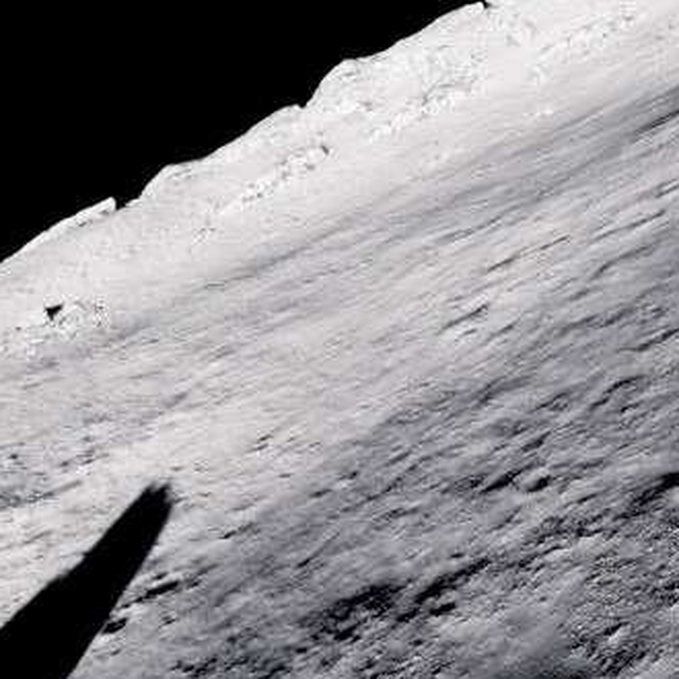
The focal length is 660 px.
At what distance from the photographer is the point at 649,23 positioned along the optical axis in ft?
168

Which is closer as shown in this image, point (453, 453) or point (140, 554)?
point (453, 453)

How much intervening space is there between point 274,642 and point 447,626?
379 cm

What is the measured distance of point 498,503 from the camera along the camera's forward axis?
9.71m

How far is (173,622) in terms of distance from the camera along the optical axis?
1469 centimetres

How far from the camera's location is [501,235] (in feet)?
79.5

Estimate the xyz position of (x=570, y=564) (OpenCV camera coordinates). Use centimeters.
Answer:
(258, 245, 742)

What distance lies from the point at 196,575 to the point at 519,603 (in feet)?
34.1

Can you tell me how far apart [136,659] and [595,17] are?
63.7 metres

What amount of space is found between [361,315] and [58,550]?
12.6 m

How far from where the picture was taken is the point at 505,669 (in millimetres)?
6839

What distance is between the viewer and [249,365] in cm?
2898

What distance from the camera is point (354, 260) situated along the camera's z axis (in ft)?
116

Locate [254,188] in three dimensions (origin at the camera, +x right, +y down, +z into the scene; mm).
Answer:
(-8112, -14895, 63998)

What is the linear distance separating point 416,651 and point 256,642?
406 cm

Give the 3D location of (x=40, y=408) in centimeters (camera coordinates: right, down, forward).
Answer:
(-1582, 336, 3869)

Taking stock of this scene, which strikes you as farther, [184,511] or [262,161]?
[262,161]

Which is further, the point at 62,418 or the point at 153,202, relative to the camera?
the point at 153,202

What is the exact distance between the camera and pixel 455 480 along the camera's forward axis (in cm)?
1137

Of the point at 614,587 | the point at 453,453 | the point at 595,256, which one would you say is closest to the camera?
the point at 614,587

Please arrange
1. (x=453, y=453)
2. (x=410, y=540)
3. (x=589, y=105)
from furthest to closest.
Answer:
(x=589, y=105)
(x=453, y=453)
(x=410, y=540)

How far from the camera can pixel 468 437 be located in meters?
12.5

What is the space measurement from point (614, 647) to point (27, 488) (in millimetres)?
27710
